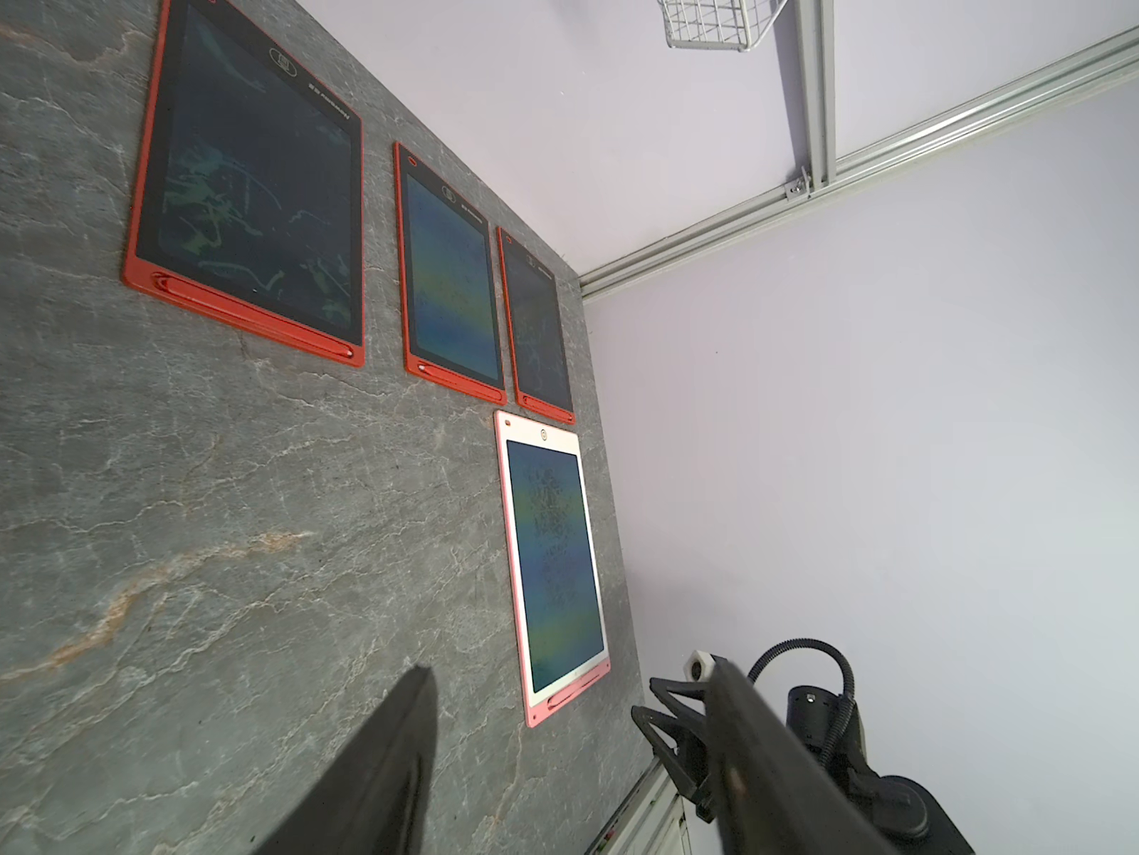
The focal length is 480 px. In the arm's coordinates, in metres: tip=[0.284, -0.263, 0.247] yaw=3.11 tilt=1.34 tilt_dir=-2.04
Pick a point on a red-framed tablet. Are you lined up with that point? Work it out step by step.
Red-framed tablet: at (248, 200)
Spot straight below the gripper: (54, 736)
Error right in the picture ≈ -0.038 m, ignoring height (the point only appears right of the landing spot because of the viewpoint)
Error up in the picture ≈ 0.275 m
Picture right, in the arm's axes = (cos(yaw), sin(yaw)) = (cos(3.11), sin(3.11)) = (-1.000, 0.032)
Picture up, in the arm's axes = (-sin(yaw), cos(yaw)) = (-0.032, -1.000)
Move = error right * picture right + error up * picture up = -0.038 * (-1.000, 0.032) + 0.275 * (-0.032, -1.000) = (0.029, -0.276) m
New position = tip + move = (0.284, -0.263) + (0.029, -0.276) = (0.313, -0.539) m
Length of the move = sqrt(0.029^2 + (-0.276)^2) = 0.278 m
Lined up (within 0.02 m)? 0.278 >= 0.02, so no
